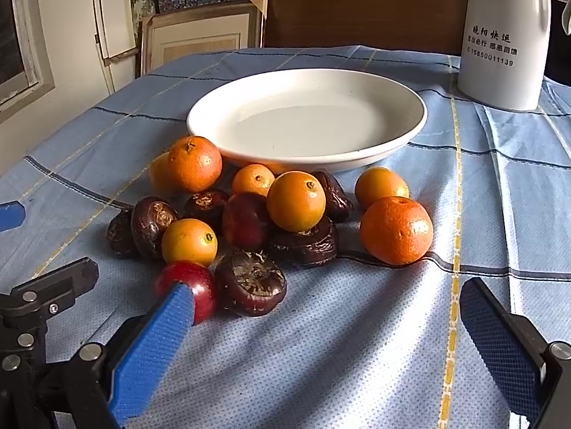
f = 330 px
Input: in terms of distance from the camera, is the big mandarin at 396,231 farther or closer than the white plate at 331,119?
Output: Closer
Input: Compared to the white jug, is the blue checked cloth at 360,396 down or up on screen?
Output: Down
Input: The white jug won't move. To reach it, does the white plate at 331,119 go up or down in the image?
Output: Up
